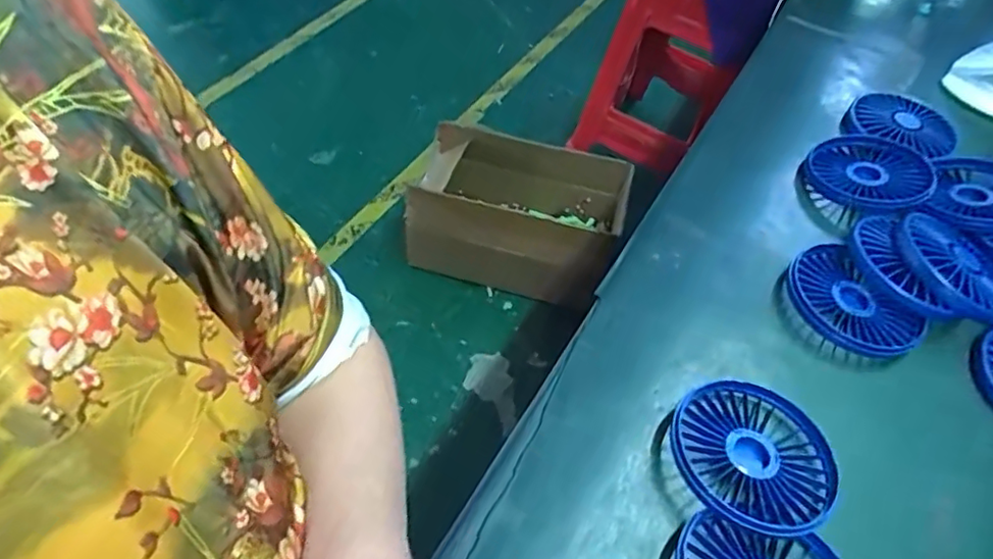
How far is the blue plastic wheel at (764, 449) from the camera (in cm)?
32.8
